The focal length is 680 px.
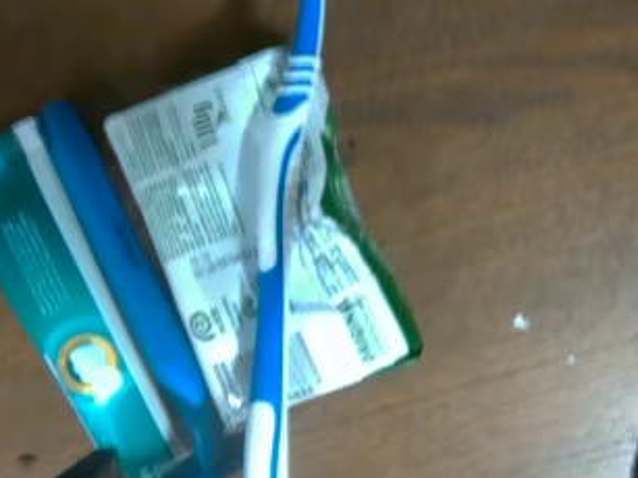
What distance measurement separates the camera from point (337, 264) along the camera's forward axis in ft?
0.548

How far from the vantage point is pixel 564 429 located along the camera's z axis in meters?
0.198

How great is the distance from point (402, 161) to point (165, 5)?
0.265ft

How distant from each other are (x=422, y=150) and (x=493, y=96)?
0.025m

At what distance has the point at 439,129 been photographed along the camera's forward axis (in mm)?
193

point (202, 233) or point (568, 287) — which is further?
point (568, 287)

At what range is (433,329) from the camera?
197 millimetres

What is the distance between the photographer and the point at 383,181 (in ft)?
0.638

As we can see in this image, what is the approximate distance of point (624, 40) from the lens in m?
0.188

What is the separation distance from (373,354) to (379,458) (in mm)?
52

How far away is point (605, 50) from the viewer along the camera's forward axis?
188mm

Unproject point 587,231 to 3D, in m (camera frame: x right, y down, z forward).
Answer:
(0.078, -0.002, 0.192)

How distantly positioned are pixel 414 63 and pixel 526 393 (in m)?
0.102

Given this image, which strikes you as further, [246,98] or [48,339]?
[48,339]

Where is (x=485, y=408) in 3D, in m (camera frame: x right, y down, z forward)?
(0.050, 0.050, 0.198)

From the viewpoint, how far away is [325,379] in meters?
0.167

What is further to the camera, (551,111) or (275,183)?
(551,111)

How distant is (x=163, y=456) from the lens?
18.4 centimetres

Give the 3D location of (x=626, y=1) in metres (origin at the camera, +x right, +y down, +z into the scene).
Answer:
(0.088, -0.068, 0.187)

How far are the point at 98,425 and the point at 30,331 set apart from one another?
0.032 metres

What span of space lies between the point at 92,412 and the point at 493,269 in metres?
0.119
